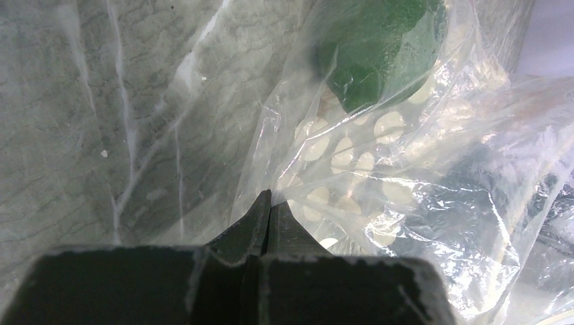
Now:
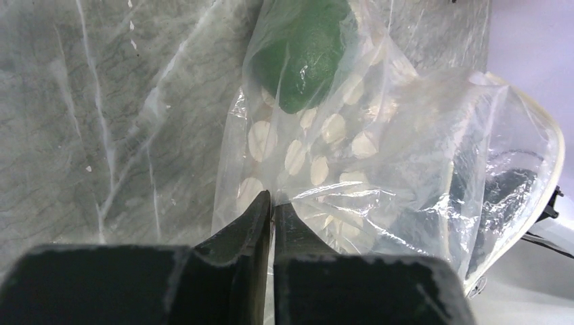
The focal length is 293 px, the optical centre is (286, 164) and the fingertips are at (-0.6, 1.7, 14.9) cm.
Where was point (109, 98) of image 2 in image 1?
[133, 63]
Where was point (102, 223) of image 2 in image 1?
[118, 219]
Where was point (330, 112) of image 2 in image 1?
[389, 110]
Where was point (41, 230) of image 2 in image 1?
[43, 229]
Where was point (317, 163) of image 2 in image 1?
[362, 163]
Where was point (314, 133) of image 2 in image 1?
[363, 129]
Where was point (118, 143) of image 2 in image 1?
[141, 123]
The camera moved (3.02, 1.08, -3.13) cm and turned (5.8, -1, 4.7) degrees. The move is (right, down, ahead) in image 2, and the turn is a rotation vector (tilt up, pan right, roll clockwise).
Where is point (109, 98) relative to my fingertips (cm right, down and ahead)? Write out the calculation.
Match in image 1: (133, 63)
Lens distortion: small
Without the rotation = (133, 63) rotated by (-5.8, 1, -4.7) degrees = (137, 108)
Shift in x = 137 − 109 = 28 px
Pixels from centre = 137 − 286 = -149 px
Depth = (focal length × move right − pixels from centre × move ahead) ÷ shift = (293 × 3.02 − (-149) × (-3.13)) ÷ 28 = (884.86 − 466.37) ÷ 28 = 418.49 ÷ 28 = 14.9 cm
Right of the camera = (x − centre x) × depth ÷ focal length = (109 − 286) × 14.9 ÷ 293 = -9.0 cm
Down from the camera = (y − centre y) × depth ÷ focal length = (98 − 164) × 14.9 ÷ 293 = -3.4 cm
From the fingertips = (right, down, depth) − fingertips = (-9.0, -3.4, 14.9) − (-0.6, 1.7, 14.9) = (-8.4, -5.1, 0.0) cm
Between the fingers? no
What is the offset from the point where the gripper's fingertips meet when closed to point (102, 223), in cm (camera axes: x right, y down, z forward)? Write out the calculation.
Match in image 1: (118, 219)
Lens distortion: small
Without the rotation = (118, 219) rotated by (-5.8, 1, -4.7) degrees = (127, 263)
Shift in y = 263 − 223 = 40 px
Pixels from centre = 263 − 164 = 99 px
Depth = (focal length × move down − pixels from centre × move ahead) ÷ shift = (293 × 1.08 − 99 × (-3.13)) ÷ 40 = (316.44 − (-309.87)) ÷ 40 = 626.31 ÷ 40 = 15.7 cm
Right of the camera = (x − centre x) × depth ÷ focal length = (102 − 286) × 15.7 ÷ 293 = -9.9 cm
Down from the camera = (y − centre y) × depth ÷ focal length = (223 − 164) × 15.7 ÷ 293 = 3.2 cm
From the fingertips = (right, down, depth) − fingertips = (-9.9, 3.2, 15.7) − (-0.6, 1.7, 14.9) = (-9.3, 1.5, 0.8) cm
Between the fingers? no
